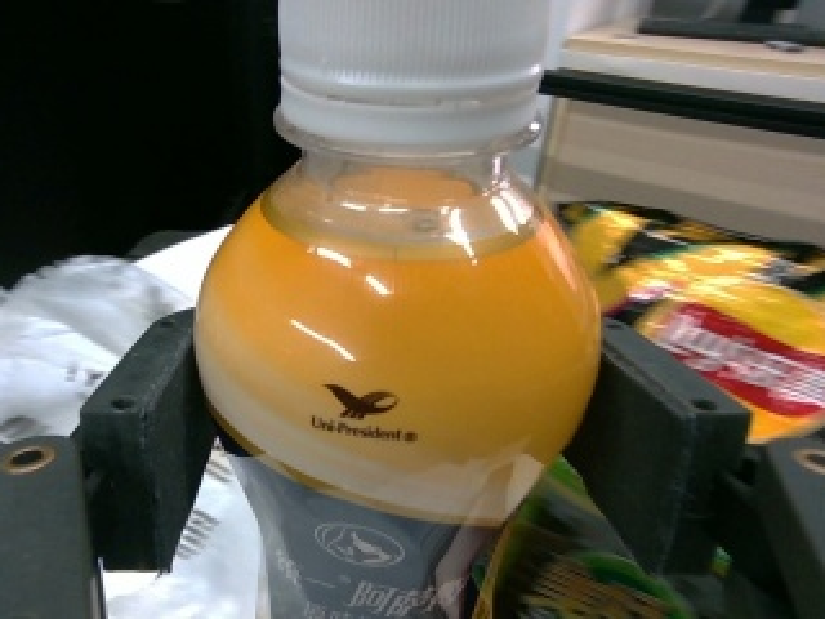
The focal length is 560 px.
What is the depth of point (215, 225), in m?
1.734
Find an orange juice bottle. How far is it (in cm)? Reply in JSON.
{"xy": [395, 349], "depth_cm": 6.5}
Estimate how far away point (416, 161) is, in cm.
6.5
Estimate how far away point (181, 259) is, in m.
0.580
